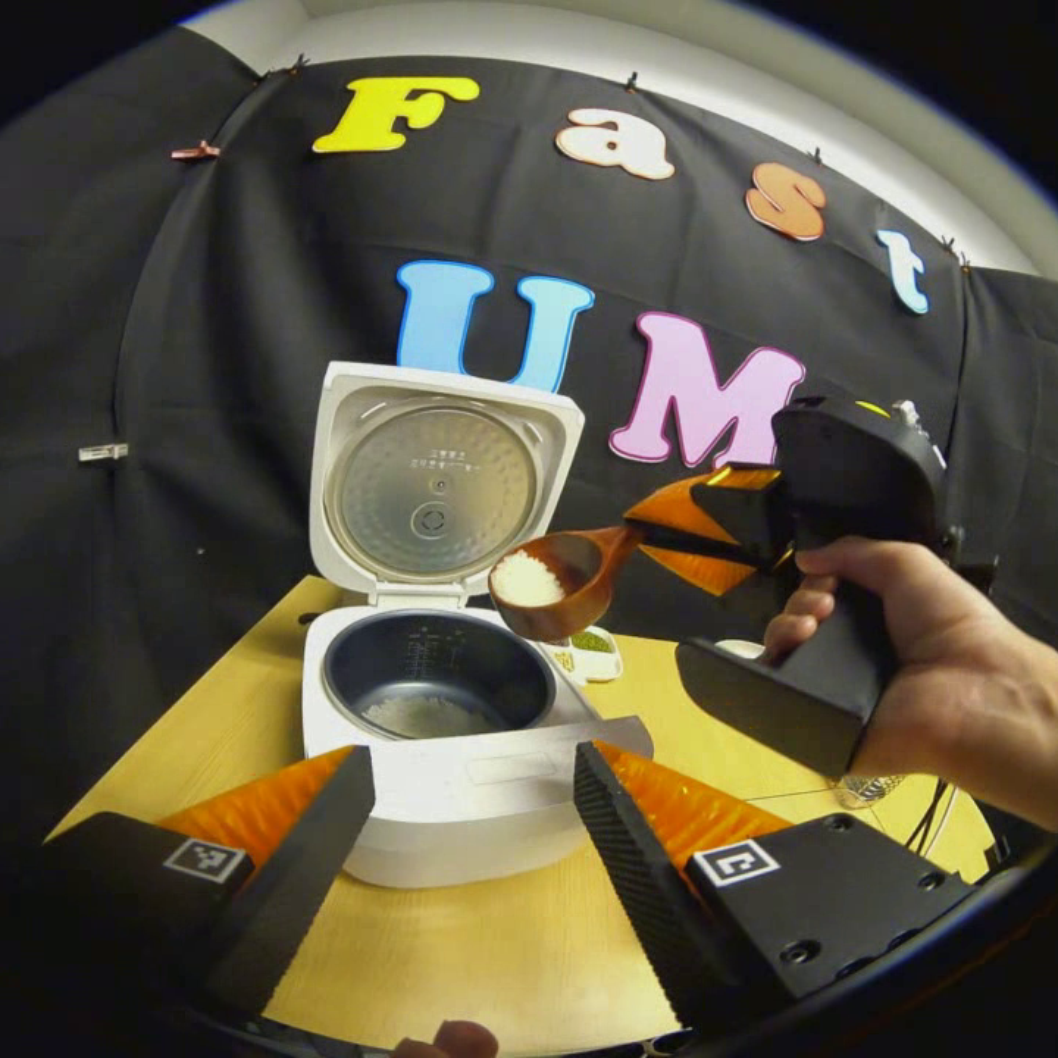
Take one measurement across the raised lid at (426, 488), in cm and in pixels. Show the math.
Actual size ≈ 24.1 cm
Edges: (313, 473), (555, 506)
Size in pixels = √((555 − 313)² + (506 − 473)²) = 244 px
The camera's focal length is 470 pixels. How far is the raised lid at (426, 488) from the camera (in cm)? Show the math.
Distance from the camera = focal length × actual size ÷ size in pixels = 470 × 24.1 ÷ 244 = 46.4 cm
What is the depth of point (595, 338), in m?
0.704
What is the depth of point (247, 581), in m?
0.863
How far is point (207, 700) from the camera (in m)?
0.458
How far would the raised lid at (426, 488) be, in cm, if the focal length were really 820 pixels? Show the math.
Distance from the camera = focal length × actual size ÷ size in pixels = 820 × 24.1 ÷ 244 = 81.0 cm
